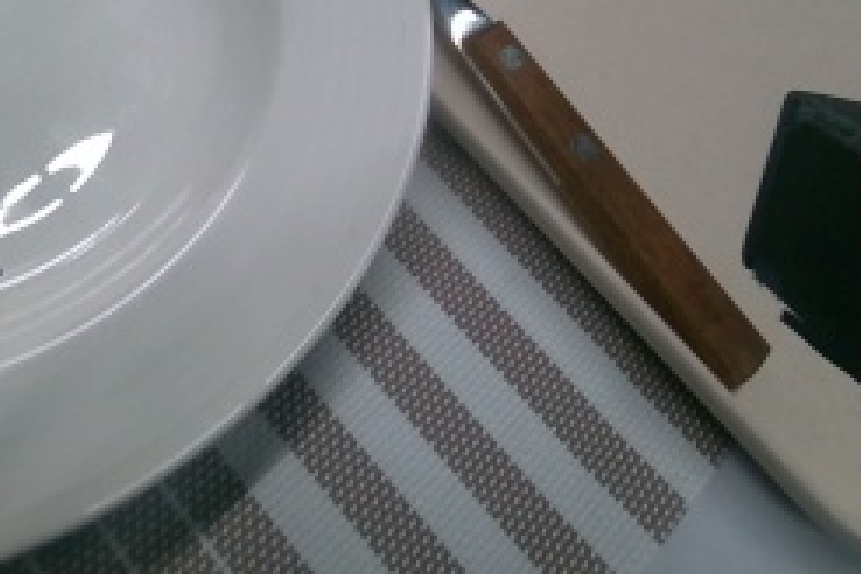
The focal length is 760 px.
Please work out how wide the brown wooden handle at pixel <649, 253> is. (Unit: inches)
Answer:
approximately 0.6 in
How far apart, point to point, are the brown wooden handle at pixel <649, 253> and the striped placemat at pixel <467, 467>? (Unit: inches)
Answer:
approximately 2.4 in
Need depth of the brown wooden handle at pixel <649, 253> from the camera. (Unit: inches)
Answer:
approximately 6.6 in
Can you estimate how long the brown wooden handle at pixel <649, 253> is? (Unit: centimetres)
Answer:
approximately 9.8 cm
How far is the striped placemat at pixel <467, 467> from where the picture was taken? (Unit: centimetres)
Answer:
approximately 15.7 cm
